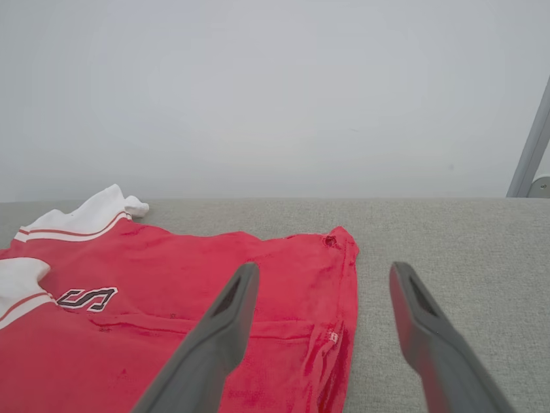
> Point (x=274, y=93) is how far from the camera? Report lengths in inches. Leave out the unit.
19.5
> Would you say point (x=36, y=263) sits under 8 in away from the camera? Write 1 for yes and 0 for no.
0
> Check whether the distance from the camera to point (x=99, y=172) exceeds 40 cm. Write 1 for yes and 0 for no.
1
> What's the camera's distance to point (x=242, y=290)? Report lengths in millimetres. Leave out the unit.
92
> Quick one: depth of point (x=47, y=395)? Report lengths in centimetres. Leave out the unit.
24.9
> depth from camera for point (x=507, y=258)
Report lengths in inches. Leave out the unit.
11.3
